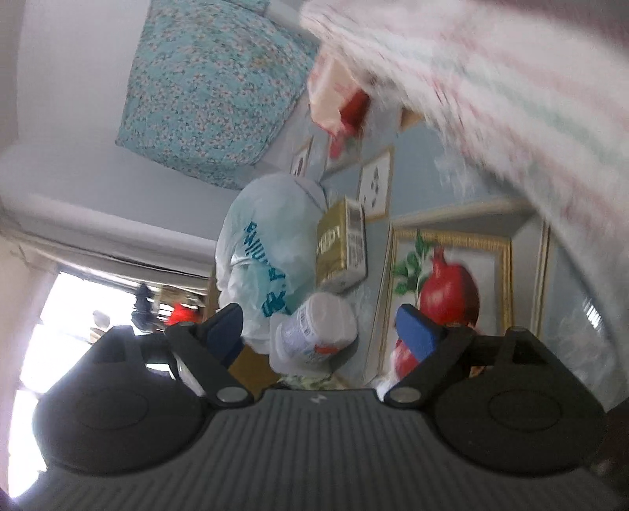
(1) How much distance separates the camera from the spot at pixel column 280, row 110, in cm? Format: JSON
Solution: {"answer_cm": 182.2}
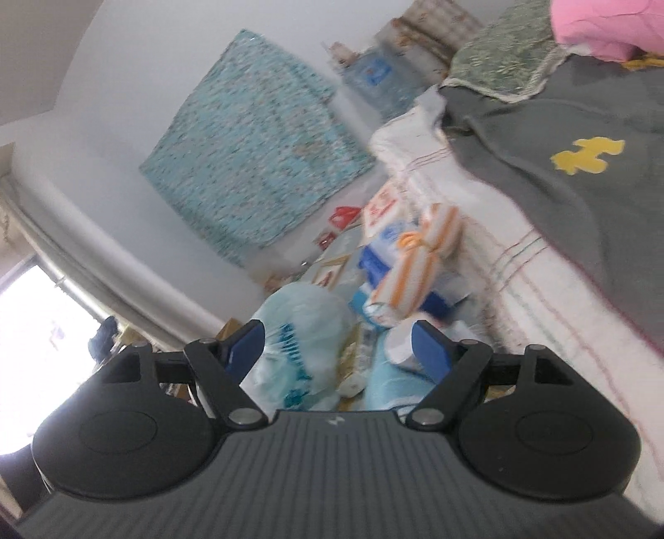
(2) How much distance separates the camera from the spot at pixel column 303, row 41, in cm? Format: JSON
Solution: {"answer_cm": 149.9}
